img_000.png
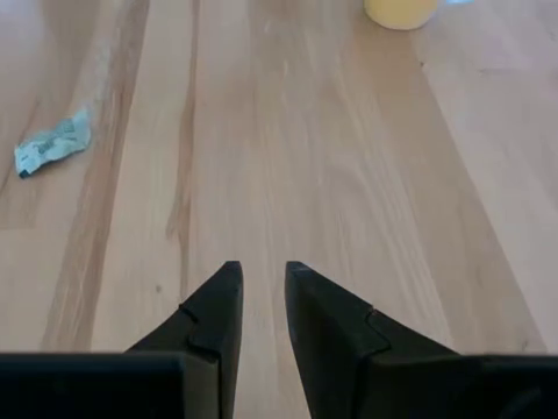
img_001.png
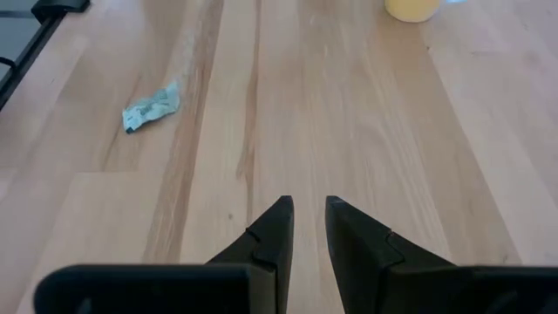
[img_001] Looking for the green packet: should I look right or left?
left
